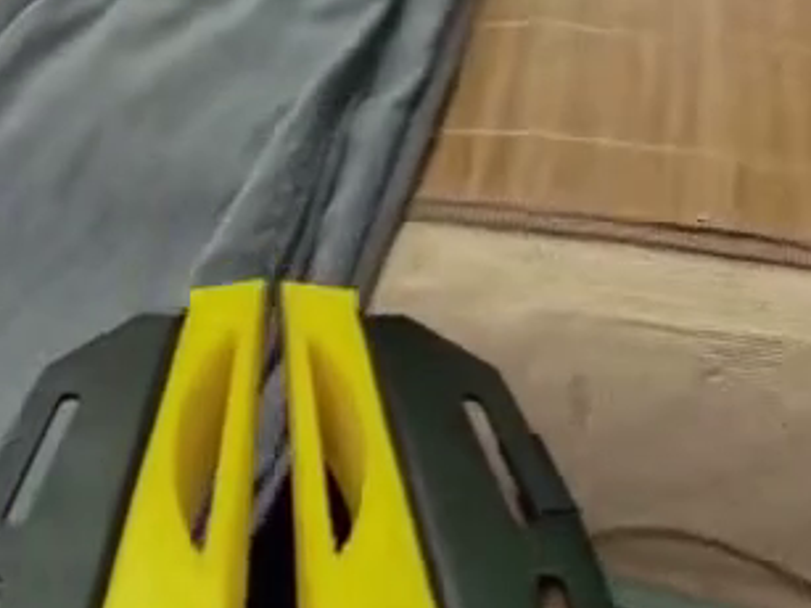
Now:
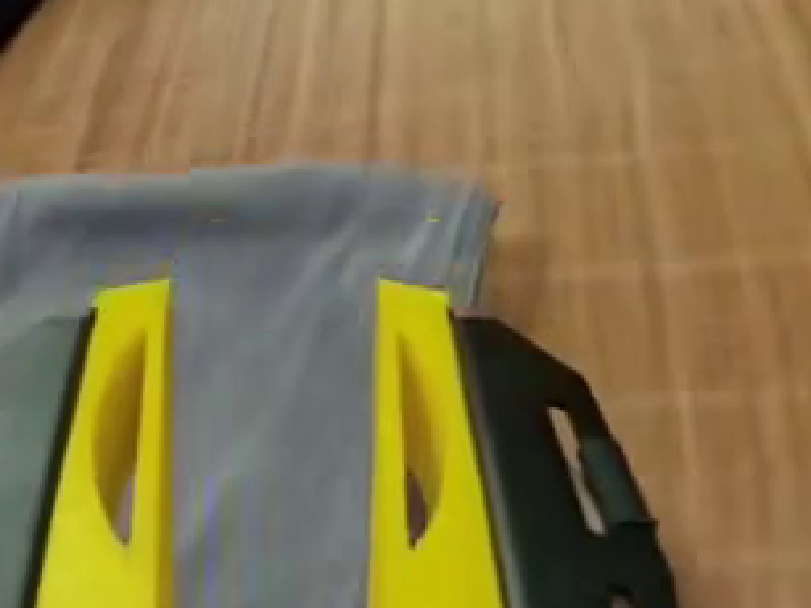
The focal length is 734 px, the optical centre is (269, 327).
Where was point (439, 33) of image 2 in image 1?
out of view
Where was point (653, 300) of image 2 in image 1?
out of view
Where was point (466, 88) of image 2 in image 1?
out of view
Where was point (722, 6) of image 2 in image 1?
out of view
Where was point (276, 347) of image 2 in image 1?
out of view
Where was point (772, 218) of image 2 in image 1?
out of view
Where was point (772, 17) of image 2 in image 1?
out of view
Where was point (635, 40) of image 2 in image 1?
out of view
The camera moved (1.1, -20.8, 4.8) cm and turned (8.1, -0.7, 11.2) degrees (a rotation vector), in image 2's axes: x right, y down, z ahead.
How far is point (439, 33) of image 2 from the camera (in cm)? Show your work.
Match in image 1: out of view, so can't triangulate
Depth ≈ 43.8 cm
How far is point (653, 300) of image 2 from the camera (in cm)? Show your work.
Match in image 1: out of view, so can't triangulate
Depth ≈ 30.7 cm
